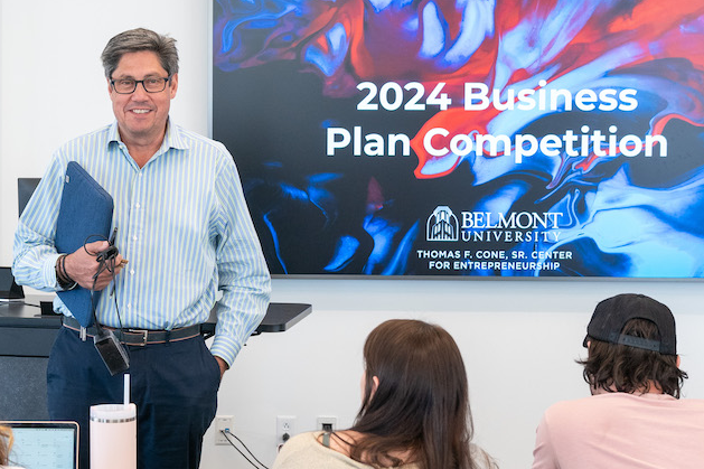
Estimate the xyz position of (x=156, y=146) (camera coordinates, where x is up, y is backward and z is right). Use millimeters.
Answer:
(234, -2876, -517)

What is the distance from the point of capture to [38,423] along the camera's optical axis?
6.97 ft

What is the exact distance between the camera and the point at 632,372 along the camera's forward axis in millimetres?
2196

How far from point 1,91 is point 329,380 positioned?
1.73 m

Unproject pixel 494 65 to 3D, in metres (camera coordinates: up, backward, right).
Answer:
(0.63, -4.25, 0.52)

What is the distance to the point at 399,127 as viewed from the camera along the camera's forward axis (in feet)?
13.9

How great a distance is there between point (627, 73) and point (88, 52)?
203 cm

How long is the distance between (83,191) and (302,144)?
158 centimetres

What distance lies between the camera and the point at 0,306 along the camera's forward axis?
12.1 ft

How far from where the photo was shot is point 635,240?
4327 mm

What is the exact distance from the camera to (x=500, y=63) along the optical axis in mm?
4251

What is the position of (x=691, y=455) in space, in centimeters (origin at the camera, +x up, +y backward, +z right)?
(-39, -210, 59)

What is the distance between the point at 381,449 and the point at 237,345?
45.0 inches

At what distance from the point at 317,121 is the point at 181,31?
2.10 feet

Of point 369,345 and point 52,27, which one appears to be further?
point 52,27

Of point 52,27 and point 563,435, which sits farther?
point 52,27

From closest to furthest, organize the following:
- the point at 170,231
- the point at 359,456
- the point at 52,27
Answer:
the point at 359,456 < the point at 170,231 < the point at 52,27

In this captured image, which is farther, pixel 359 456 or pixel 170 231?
pixel 170 231

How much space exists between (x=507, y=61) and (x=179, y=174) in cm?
178

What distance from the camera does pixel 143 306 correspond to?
2783 millimetres

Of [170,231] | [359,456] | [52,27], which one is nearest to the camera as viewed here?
[359,456]

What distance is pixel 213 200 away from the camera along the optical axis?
2906 millimetres

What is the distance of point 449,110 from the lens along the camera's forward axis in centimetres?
425
